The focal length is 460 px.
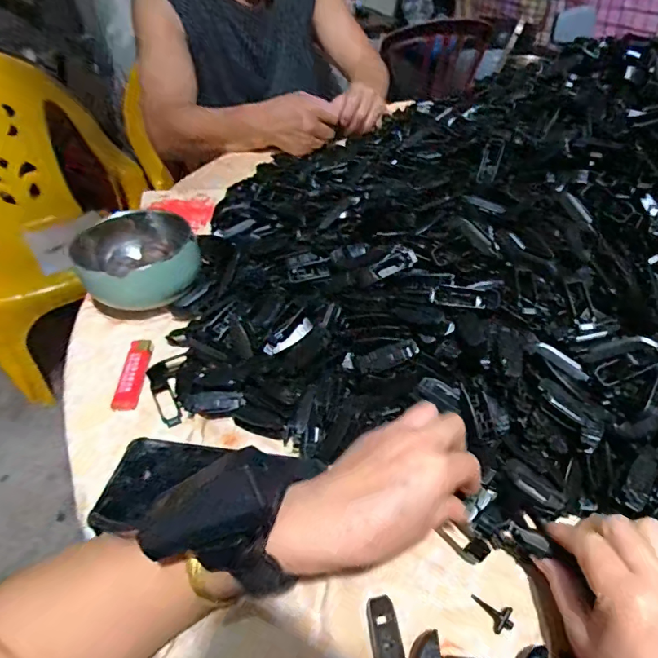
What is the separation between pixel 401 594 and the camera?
292 mm

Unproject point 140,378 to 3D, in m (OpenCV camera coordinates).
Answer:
(-0.171, 0.049, 0.445)

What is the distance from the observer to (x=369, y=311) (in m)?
0.40

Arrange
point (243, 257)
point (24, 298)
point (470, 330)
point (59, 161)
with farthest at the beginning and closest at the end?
point (59, 161) → point (24, 298) → point (243, 257) → point (470, 330)

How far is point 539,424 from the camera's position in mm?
323

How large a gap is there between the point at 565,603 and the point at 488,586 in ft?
0.18

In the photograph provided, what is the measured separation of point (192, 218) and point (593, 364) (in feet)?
1.63

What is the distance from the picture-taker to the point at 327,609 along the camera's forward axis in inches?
11.55

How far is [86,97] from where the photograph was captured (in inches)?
91.76

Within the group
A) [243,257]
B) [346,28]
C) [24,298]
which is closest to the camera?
[243,257]

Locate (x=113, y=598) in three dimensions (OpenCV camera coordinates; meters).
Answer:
(-0.120, 0.154, 0.265)

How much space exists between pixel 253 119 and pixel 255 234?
38.2cm

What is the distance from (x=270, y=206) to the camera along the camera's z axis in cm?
51.0

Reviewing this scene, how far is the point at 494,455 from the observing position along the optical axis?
0.33 meters

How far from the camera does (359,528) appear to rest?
0.23 m

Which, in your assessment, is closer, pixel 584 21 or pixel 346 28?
pixel 346 28

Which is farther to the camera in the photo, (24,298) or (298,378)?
(24,298)

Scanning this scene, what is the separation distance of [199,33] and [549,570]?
1060 mm

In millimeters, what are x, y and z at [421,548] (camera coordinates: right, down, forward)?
(69, 160, 316)

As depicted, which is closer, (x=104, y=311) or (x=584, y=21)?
(x=104, y=311)

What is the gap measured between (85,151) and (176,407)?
61.08 inches

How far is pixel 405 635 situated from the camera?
0.27 metres

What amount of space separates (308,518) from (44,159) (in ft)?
5.53
